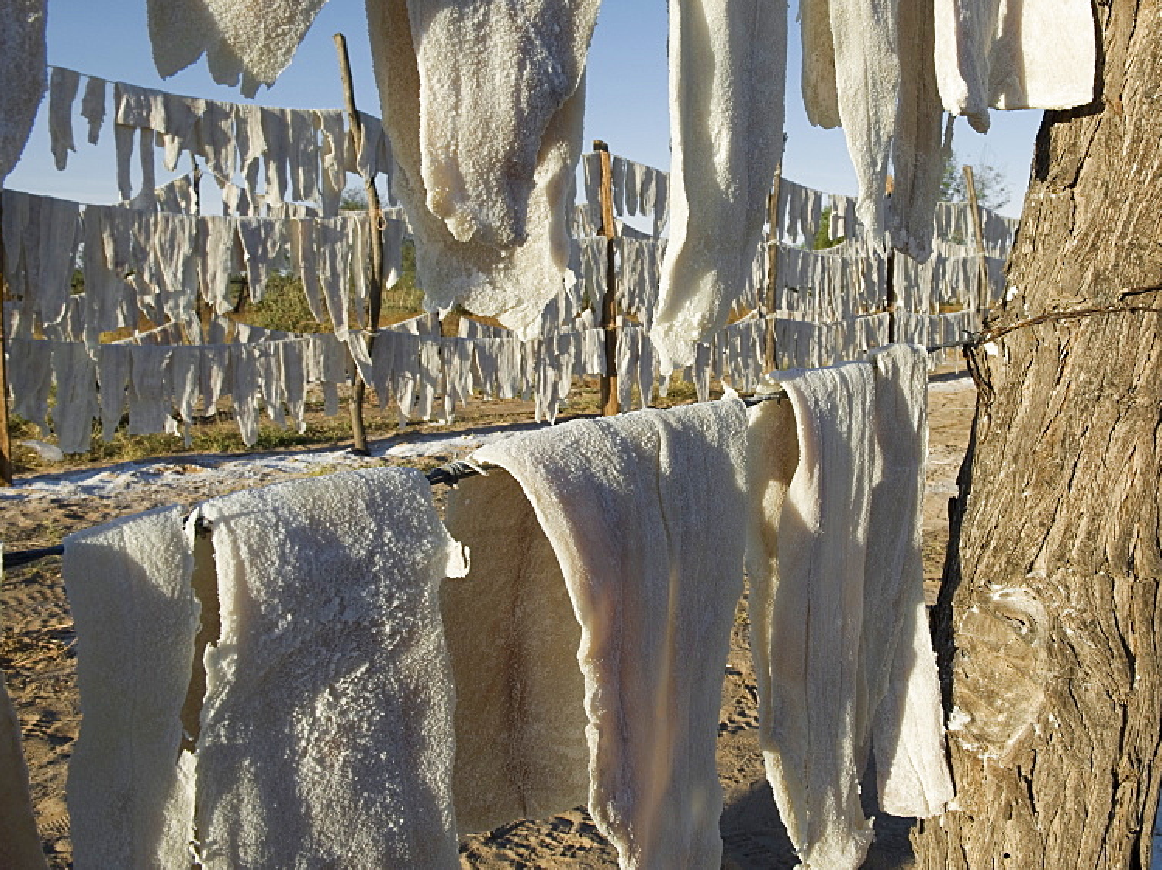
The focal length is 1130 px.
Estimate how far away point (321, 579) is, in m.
1.144
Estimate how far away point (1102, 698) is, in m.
1.784
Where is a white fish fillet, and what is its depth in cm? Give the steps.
Position in the image: (812, 600)
Edge pixels: (812, 372), (816, 866)
Span in the image = √((816 - 812)² + (866 - 372)²) = 494 px
True span ≈ 70.6 cm
Distance = focal length × true span / span in the image = 1130 × 70.6 / 494 = 161.5 cm
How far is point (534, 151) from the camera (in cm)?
118.6
